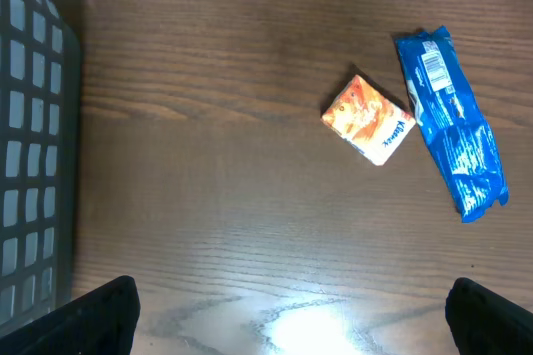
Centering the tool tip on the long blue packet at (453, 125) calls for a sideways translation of 0.152m right.
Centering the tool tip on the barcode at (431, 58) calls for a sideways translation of 0.129m right.
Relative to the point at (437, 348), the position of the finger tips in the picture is higher.
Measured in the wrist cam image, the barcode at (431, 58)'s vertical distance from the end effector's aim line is 0.043m up.
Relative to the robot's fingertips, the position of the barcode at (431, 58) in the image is higher.
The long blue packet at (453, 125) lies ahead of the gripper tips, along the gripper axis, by 0.223m.
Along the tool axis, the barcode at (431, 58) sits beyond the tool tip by 0.244m.
